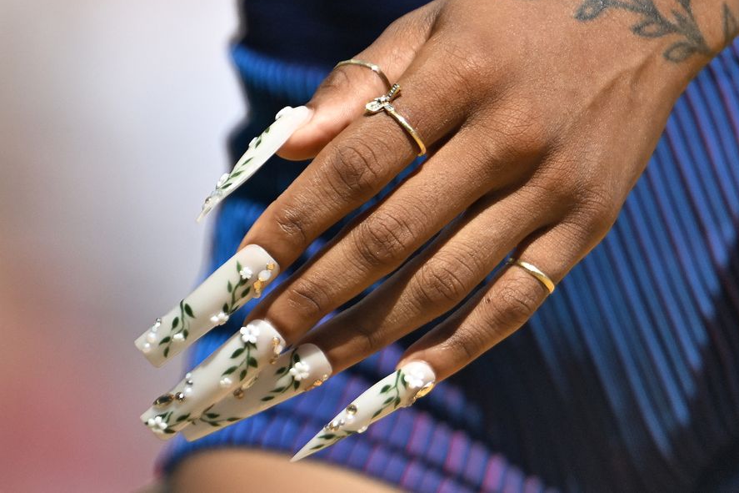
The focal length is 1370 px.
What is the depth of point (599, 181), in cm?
36.2
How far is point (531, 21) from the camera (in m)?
0.362
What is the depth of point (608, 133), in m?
0.364
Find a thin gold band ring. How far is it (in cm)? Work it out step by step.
Pixel: (396, 115)
Opposite edges: (378, 97), (426, 153)
Span in the image = sqrt((426 - 378)**2 + (153 - 97)**2) = 74 px
True span ~ 1.9 cm
Depth = focal length * true span / span in the image = 1370 * 1.9 / 74 = 35.2 cm
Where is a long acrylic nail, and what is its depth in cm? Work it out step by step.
Pixel: (267, 389)
Opposite edges: (184, 435), (324, 355)
Span in the image = sqrt((324 - 184)**2 + (435 - 355)**2) = 161 px
True span ~ 4.4 cm
Depth = focal length * true span / span in the image = 1370 * 4.4 / 161 = 37.4 cm
